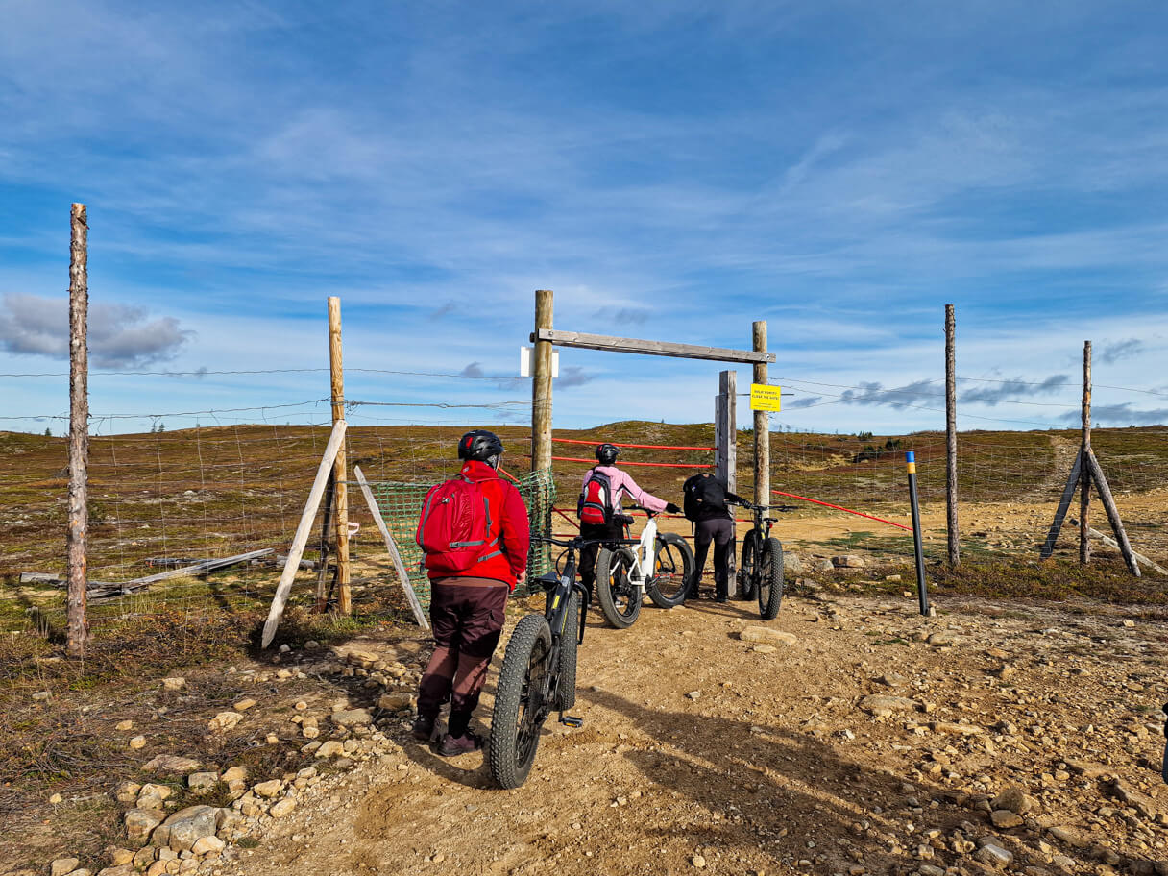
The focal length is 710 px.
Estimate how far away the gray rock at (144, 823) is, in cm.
415.6
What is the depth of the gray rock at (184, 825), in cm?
403.5
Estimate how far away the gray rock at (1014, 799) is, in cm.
432.0
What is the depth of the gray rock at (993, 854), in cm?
376.6
